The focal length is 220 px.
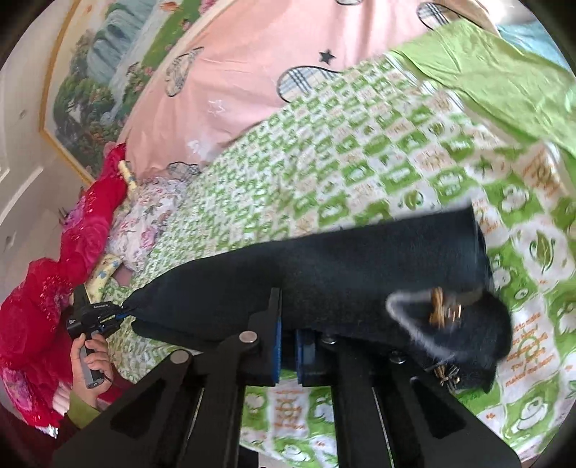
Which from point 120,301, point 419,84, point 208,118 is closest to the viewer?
point 419,84

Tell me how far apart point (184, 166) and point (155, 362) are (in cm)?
68.6

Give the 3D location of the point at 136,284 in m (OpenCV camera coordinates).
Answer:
(-0.547, 0.172, 0.669)

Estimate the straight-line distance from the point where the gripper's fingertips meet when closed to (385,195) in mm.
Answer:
137

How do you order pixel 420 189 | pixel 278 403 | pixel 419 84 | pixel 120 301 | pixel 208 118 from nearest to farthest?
pixel 278 403
pixel 420 189
pixel 419 84
pixel 208 118
pixel 120 301

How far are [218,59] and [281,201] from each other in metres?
0.514

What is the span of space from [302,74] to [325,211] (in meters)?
0.485

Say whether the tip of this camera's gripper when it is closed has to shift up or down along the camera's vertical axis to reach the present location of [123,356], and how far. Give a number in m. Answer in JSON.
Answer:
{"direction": "down", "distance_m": 0.295}

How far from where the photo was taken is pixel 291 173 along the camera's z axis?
1.326ft

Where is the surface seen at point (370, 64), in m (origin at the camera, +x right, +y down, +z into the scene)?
(0.198, -0.404, 0.371)

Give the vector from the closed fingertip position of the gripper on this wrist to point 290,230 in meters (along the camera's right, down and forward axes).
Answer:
(0.005, -0.044, 0.142)

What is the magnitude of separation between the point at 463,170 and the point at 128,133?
4.214 ft

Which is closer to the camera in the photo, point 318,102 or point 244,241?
point 244,241

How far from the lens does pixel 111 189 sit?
0.735 m

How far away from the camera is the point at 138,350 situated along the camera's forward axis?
386 mm

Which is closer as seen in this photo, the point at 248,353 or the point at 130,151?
the point at 248,353

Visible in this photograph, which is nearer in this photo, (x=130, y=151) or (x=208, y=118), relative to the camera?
(x=208, y=118)

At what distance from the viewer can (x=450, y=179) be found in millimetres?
146

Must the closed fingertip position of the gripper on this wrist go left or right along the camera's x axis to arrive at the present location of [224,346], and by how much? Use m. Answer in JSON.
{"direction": "left", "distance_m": 0.024}

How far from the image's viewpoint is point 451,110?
18.6 cm

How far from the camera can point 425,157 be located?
18.5cm

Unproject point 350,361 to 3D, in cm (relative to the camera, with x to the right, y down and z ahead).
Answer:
(2.2, 4.3, 6.5)

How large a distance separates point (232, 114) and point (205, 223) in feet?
1.127

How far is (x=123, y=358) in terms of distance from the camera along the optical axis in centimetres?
42.2

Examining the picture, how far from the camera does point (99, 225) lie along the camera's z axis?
0.656 m

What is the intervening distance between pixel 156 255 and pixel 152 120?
19.71 inches

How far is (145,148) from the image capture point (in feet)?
2.313
